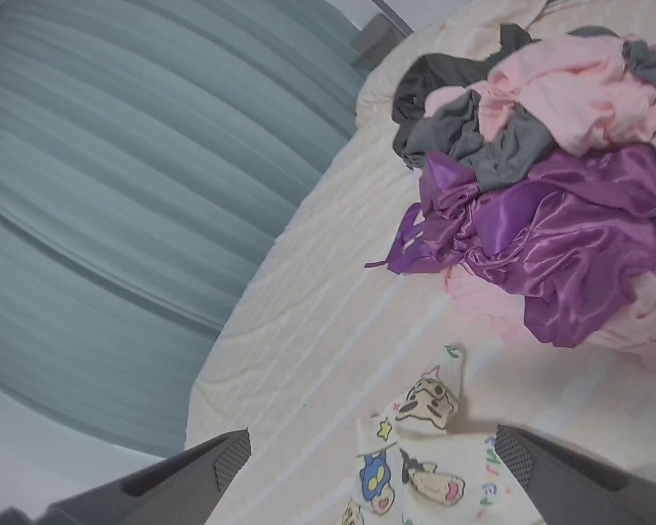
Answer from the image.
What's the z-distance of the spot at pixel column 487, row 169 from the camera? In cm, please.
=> 19.6 cm
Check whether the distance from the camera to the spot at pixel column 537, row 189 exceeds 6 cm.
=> Yes
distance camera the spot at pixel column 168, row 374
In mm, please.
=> 1469 mm
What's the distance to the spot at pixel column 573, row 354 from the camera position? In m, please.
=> 0.124 m
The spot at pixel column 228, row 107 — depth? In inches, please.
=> 43.4 in
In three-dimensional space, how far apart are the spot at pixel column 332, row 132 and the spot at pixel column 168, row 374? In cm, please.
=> 170.6 cm
